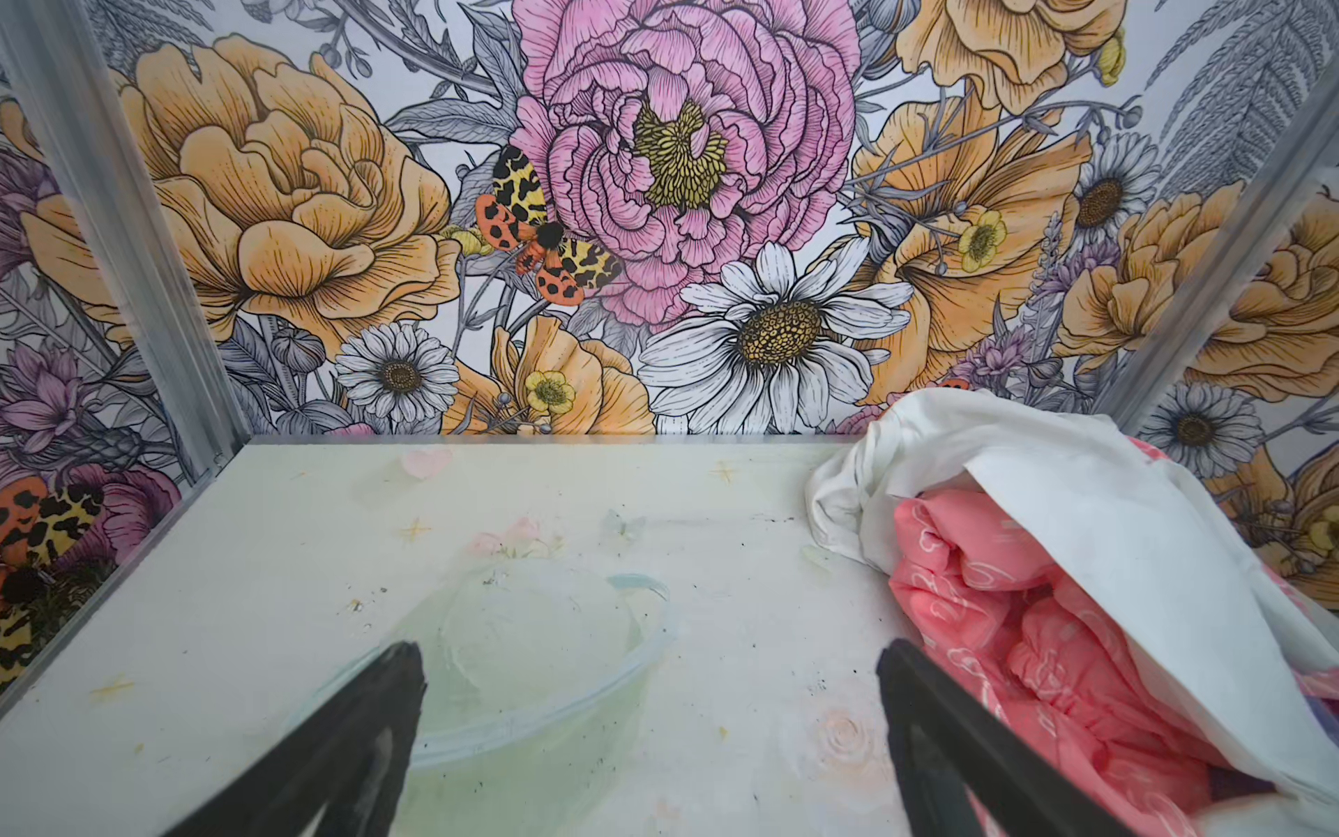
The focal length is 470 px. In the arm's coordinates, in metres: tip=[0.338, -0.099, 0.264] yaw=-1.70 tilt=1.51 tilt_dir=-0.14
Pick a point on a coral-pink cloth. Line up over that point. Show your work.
Coral-pink cloth: pixel (1025, 640)
Spot straight below the gripper: below the image
Offset right in the image ≈ 0.306 m
Offset up in the image ≈ 0.161 m
Image right, in the arm's axes = (cos(yaw), sin(yaw)) = (cos(-1.70), sin(-1.70)) = (-0.129, -0.992)
Image up, in the arm's axes = (-sin(yaw), cos(yaw)) = (0.992, -0.129)
Move = offset right * image right + offset up * image up = 0.306 * (-0.129, -0.992) + 0.161 * (0.992, -0.129) = (0.120, -0.324) m
Target = tip + move = (0.338, -0.099) + (0.120, -0.324) = (0.458, -0.423) m
Distance to move = sqrt(0.120^2 + (-0.324)^2) = 0.346 m
Lined up already (within 0.02 m)? 0.346 >= 0.02, so no
